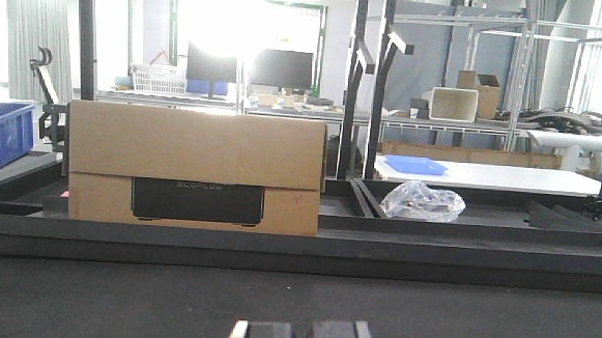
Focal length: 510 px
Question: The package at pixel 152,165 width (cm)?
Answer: It's about 21.7 cm across.

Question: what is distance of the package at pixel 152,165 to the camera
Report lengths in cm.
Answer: Estimated at 97.3 cm.

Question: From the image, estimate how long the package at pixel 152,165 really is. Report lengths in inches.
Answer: Approximately 18.5 in.

